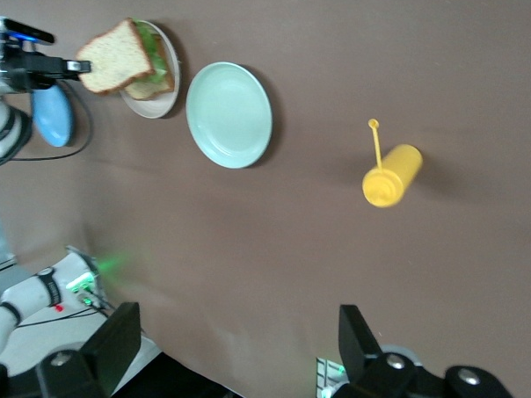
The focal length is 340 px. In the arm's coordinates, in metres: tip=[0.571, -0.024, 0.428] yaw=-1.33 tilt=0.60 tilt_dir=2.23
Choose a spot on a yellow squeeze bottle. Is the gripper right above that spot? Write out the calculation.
Yellow squeeze bottle: pixel (387, 182)
Spot straight below the gripper: (398, 151)
Offset right in the picture ≈ 0.007 m (measured in the arm's xy plane; from this camera angle, the point appears left of the landing spot)
Offset up in the picture ≈ -0.015 m
Picture right, in the arm's axes = (cos(yaw), sin(yaw)) = (cos(-1.33), sin(-1.33)) = (0.238, -0.971)
Picture up, in the arm's axes = (-sin(yaw), cos(yaw)) = (0.971, 0.238)
Move = offset right × picture right + offset up × picture up = 0.007 × (0.238, -0.971) + (-0.015) × (0.971, 0.238) = (-0.013, -0.010) m
Target = tip + move = (0.571, -0.024) + (-0.013, -0.010) = (0.558, -0.034) m
Distance to move = √((-0.013)² + (-0.010)²) = 0.016 m
Lined up (within 0.02 m)? 0.016 < 0.02, so yes
